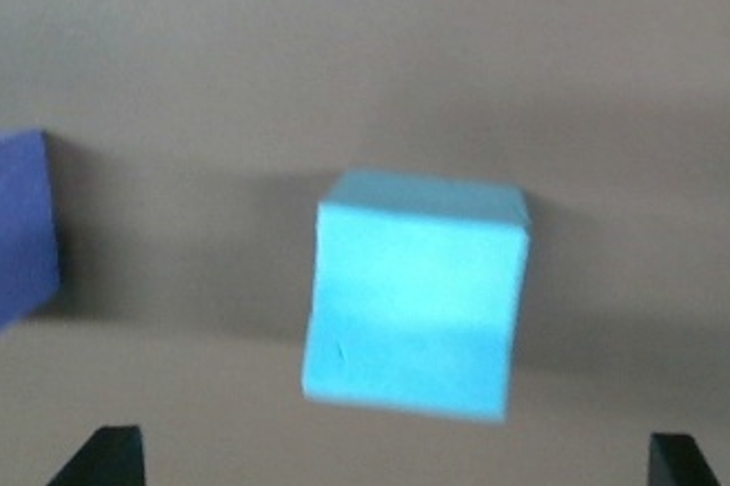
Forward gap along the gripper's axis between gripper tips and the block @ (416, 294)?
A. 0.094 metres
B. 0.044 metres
A
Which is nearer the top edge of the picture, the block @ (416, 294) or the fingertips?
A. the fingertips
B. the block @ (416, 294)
B
